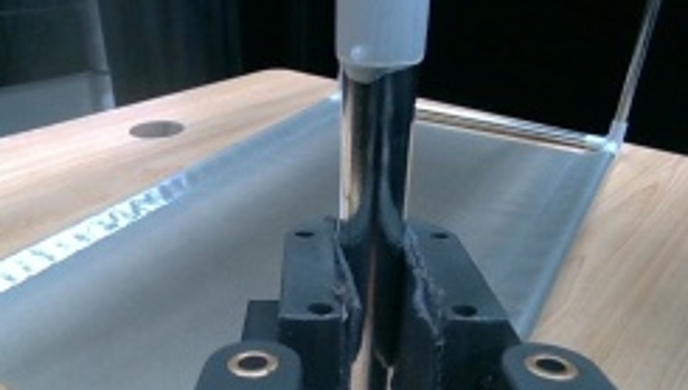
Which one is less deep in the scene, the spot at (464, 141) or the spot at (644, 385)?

the spot at (644, 385)

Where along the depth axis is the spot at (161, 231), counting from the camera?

around 15.0 inches

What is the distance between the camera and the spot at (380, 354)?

around 3.7 inches

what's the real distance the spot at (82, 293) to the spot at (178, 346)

around 2.9 inches

